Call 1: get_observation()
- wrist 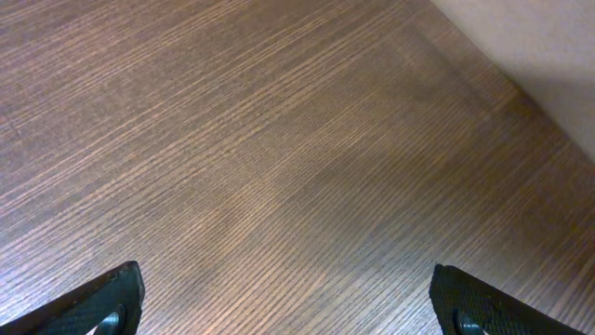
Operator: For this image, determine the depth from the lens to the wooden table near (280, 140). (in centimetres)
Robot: 21.4 cm
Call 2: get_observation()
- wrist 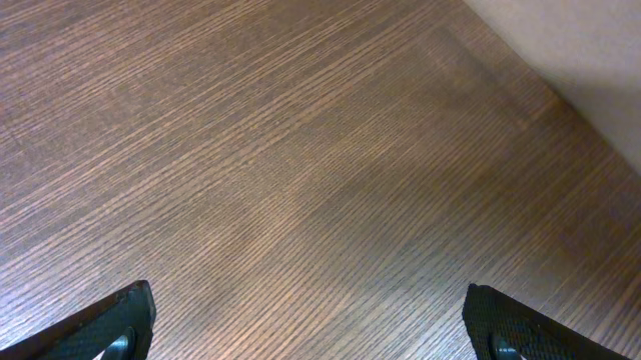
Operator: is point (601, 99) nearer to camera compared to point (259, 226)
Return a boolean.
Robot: false
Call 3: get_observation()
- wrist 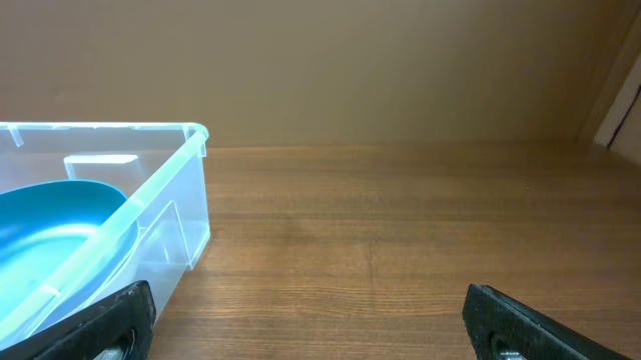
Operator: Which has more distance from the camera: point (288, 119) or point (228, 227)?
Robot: point (288, 119)
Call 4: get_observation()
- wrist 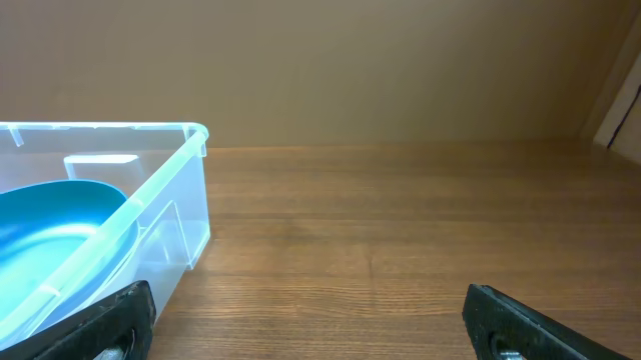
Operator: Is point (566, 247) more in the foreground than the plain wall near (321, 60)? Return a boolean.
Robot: true
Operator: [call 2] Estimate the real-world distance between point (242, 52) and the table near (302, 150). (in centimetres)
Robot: 8.4 cm
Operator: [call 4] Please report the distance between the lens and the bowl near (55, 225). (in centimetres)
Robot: 35.9 cm
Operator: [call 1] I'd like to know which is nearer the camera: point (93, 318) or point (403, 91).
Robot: point (93, 318)
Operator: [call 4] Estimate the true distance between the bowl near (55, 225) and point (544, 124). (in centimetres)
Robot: 78.6 cm
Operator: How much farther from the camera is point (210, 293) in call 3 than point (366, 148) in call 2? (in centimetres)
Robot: 10.3 cm
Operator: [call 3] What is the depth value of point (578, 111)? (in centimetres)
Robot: 60.3 cm
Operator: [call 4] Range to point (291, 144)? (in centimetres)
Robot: 63.1 cm
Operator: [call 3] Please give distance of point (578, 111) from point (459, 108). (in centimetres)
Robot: 22.8 cm
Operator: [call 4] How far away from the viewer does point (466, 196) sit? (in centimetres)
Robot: 46.7 cm
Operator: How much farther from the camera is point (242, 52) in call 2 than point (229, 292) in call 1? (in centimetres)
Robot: 4.6 cm
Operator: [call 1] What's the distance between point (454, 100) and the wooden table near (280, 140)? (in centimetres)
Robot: 14.6 cm
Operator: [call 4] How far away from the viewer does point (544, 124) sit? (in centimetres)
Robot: 61.6 cm
